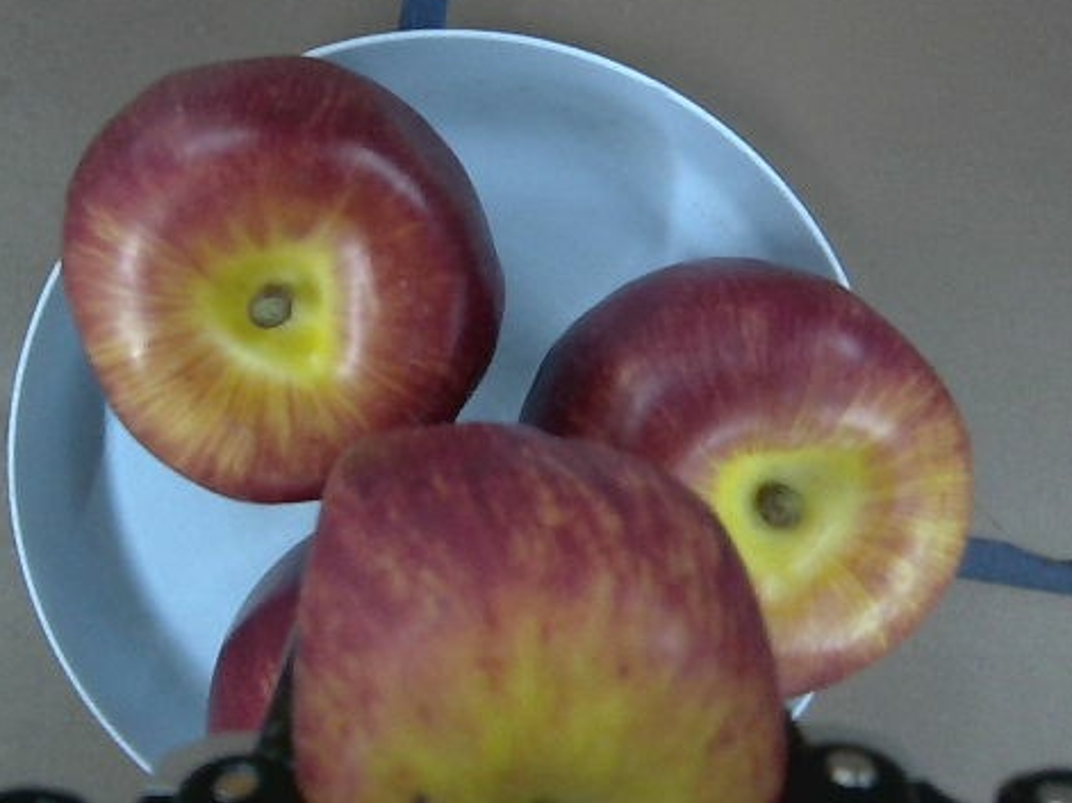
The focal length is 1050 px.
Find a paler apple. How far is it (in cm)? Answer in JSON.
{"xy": [536, 656], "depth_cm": 10.6}
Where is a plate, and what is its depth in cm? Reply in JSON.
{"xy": [606, 178], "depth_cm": 22.5}
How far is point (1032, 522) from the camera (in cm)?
23.7
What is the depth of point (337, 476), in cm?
12.7
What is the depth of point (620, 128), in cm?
21.7
